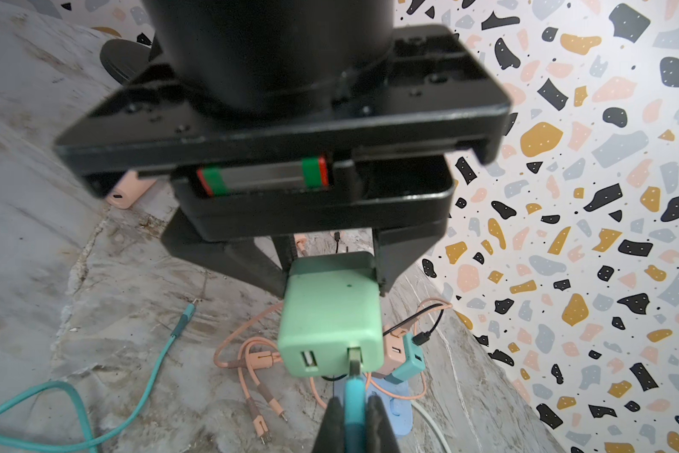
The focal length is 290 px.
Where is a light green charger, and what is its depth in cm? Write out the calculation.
Location: (332, 311)
Edges: (281, 317), (380, 311)
Span in pixels = √((380 − 281)² + (317 − 311)²) = 99 px
Actual span ≈ 3.9 cm
Distance = focal length × actual span / span in pixels = 290 × 3.9 / 99 = 11.4 cm
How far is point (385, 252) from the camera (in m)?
0.09
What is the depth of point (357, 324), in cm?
10.6
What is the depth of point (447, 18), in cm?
55.3
